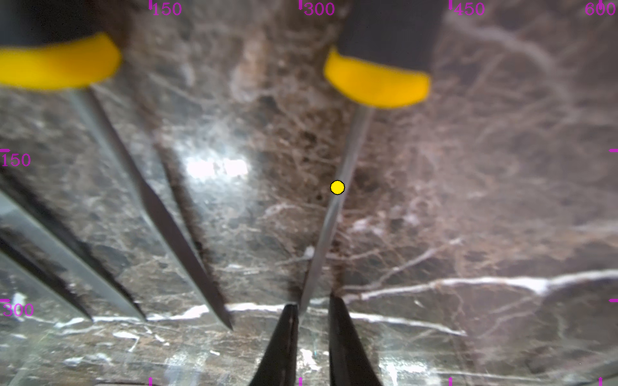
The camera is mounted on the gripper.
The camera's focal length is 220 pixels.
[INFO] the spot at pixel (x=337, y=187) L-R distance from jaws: Right 0.4 cm.
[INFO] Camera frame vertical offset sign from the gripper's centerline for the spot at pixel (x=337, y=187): Up.
